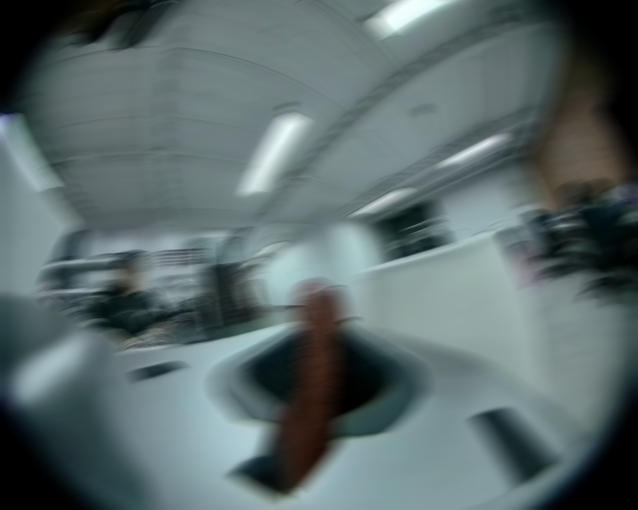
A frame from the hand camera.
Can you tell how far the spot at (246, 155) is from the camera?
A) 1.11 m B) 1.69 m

B

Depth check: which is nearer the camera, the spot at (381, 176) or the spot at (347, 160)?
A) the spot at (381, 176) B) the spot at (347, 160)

B

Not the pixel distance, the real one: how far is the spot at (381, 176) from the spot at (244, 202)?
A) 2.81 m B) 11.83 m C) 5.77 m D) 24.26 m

A

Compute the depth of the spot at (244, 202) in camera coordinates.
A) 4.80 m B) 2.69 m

B

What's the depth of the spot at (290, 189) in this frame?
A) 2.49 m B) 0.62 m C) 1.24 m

A

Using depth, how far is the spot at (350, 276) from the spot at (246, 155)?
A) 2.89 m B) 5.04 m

A

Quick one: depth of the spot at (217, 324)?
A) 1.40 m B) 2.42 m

A

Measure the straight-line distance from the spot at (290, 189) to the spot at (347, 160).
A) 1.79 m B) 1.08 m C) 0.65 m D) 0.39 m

B

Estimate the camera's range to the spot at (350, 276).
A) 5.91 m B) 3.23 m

B

